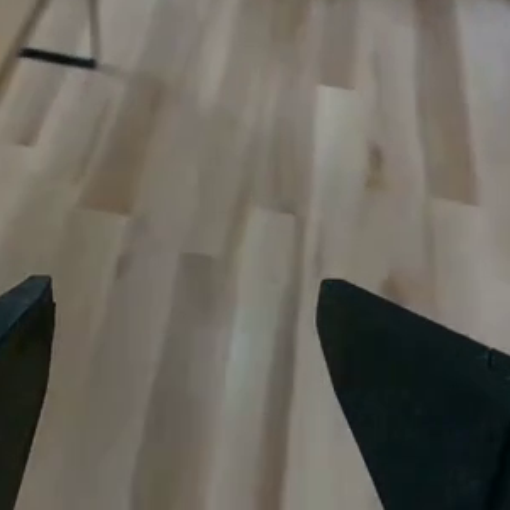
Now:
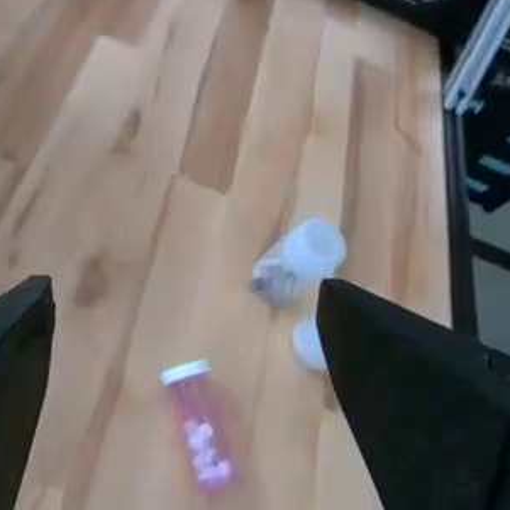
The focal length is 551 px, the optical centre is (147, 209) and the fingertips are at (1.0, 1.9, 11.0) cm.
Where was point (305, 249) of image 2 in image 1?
out of view
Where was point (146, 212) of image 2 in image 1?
[414, 235]
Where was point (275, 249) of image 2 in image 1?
out of view
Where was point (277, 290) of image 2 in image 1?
out of view
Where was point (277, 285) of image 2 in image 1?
out of view
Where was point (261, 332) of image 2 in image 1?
out of view
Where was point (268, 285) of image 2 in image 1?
out of view
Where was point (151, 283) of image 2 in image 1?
[440, 295]
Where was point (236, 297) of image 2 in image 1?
out of view
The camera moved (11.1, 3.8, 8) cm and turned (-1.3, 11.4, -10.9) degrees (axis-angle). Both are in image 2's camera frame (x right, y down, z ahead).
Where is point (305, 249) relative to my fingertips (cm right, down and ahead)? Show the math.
In image 1: out of view, so can't triangulate
Depth: about 31.2 cm
Right of the camera = (x - centre x) * depth / focal length = (305 - 147) * 31.2 / 551 = 8.9 cm
Down from the camera = (y - centre y) * depth / focal length = (249 - 209) * 31.2 / 551 = 2.3 cm
Offset = (right, down, depth) - fingertips = (8.9, 2.3, 31.2) - (1.0, 1.9, 11.0) = (7.9, 0.4, 20.2) cm
Between the fingers? no
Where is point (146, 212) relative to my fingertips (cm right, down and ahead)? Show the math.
In image 1: (414, 235)
Lens distortion: small
Without the rotation = (414, 235) rotated by (1.3, -11.4, 10.9) degrees = (282, 258)
Shift in x = 282 - 146 = 136 px
Pixels from centre = 282 - 147 = 135 px
Depth = (focal length * move right - pixels from centre * move ahead) / shift = (551 * 11.1 - 135 * 8) / 136 = (6116.1 - 1080) / 136 = 5036.1 / 136 = 37.0 cm
Right of the camera = (x - centre x) * depth / focal length = (146 - 147) * 37.0 / 551 = -0.1 cm
Down from the camera = (y - centre y) * depth / focal length = (212 - 209) * 37.0 / 551 = 0.2 cm
Offset = (right, down, depth) - fingertips = (-0.1, 0.2, 37.0) - (1.0, 1.9, 11.0) = (-1.1, -1.7, 26.0) cm
Between the fingers? no
